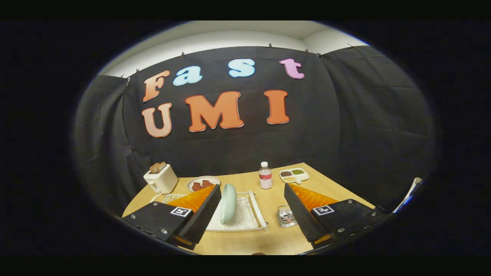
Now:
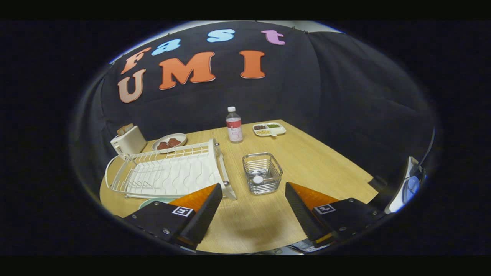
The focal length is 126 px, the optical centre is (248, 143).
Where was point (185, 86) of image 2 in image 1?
[215, 130]
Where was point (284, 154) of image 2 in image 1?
hidden
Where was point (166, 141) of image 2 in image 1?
[200, 182]
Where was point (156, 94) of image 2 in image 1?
[186, 135]
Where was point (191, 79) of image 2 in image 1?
[221, 124]
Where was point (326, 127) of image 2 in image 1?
[345, 163]
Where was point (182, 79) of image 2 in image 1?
[212, 123]
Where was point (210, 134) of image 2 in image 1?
[240, 178]
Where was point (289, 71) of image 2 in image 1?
[311, 113]
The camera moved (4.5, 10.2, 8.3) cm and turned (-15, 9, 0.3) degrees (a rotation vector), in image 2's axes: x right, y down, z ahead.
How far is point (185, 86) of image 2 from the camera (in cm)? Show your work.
Same point in image 1: (215, 130)
Lens distortion: too large to triangulate
Depth ~ 58.4 cm
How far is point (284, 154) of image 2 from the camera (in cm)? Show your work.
Same point in image 1: hidden, so can't triangulate
Depth ~ 46.4 cm
